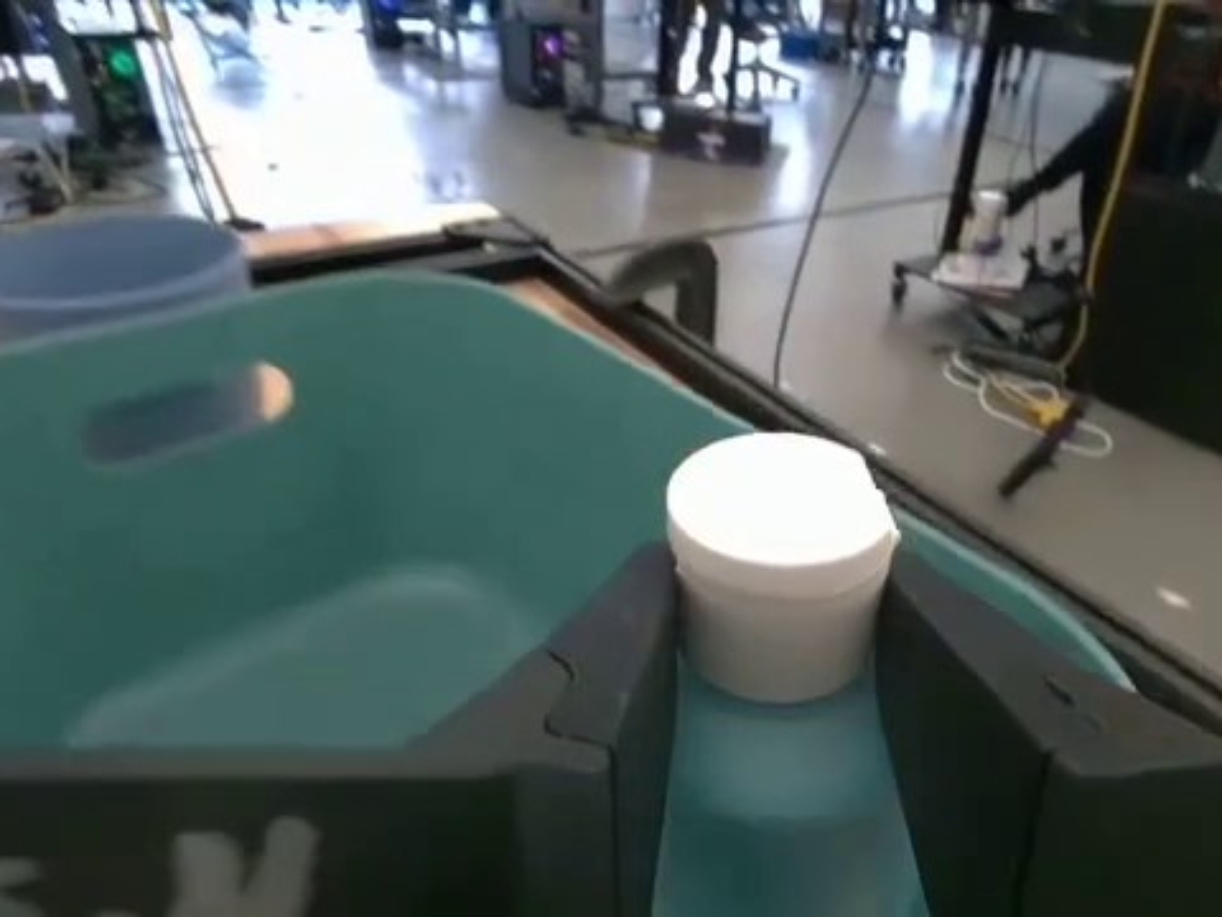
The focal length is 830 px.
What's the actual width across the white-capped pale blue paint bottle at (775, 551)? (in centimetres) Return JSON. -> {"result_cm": 2.4}
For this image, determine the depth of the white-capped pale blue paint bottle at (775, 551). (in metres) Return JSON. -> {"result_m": 0.089}
